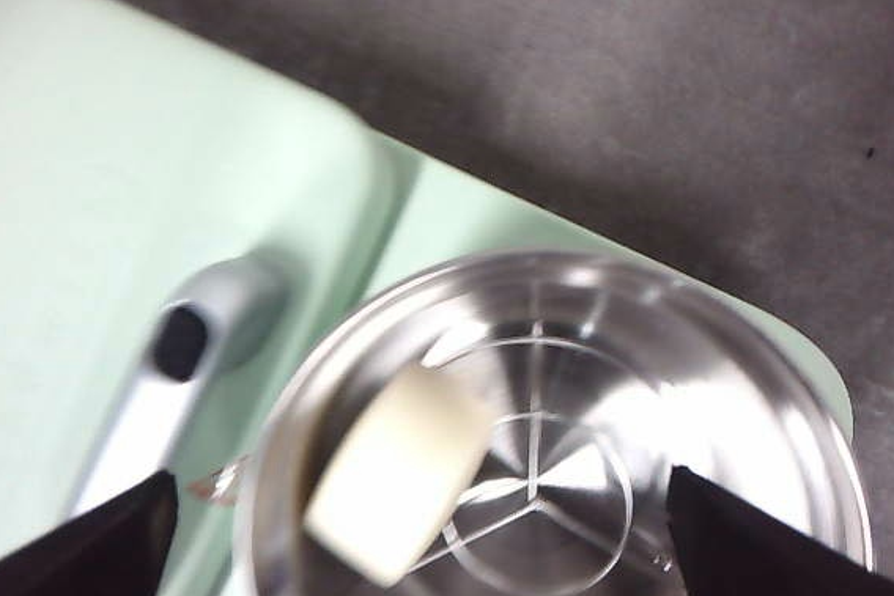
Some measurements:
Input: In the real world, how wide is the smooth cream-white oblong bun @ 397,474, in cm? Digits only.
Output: 3.6
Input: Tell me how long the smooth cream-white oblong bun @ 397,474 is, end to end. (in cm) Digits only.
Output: 6.1
